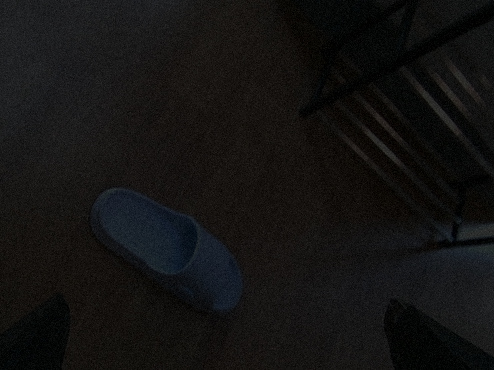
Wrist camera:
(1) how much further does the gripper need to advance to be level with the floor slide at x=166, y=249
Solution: 14.6 inches
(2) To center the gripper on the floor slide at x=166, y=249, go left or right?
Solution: left
